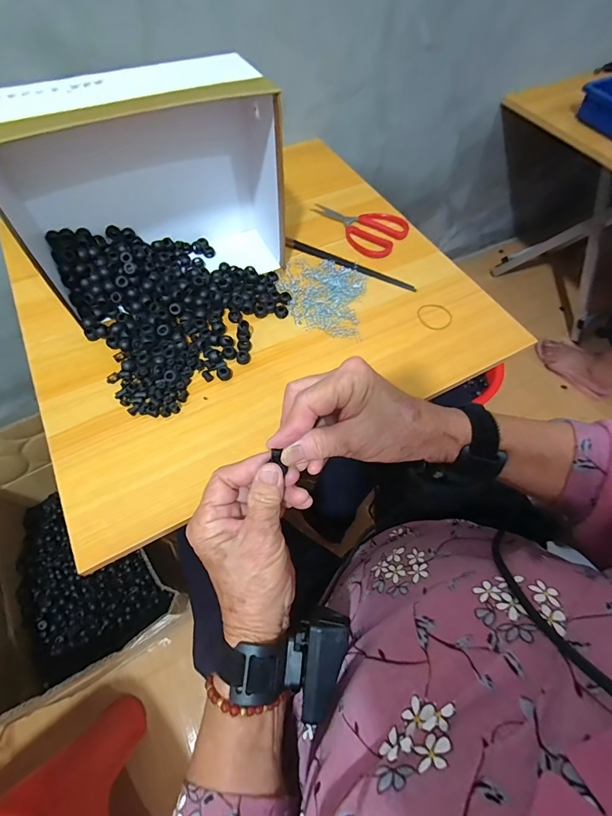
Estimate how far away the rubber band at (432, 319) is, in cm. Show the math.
Edges: (417, 317), (452, 317)
True size across the view ≈ 4.8 cm
Size in the image = 452 − 417 = 35 px
Focal length ≈ 370 px
Depth = focal length × true size ÷ size in the image = 370 × 4.8 ÷ 35 = 50.7 cm
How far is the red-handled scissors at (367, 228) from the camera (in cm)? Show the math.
Edges: (313, 210), (408, 223)
True size across the view ≈ 15.6 cm
Size in the image = √((408 − 313)² + (223 − 210)²) = 96 px
Depth = focal length × true size ÷ size in the image = 370 × 15.6 ÷ 96 = 60.1 cm
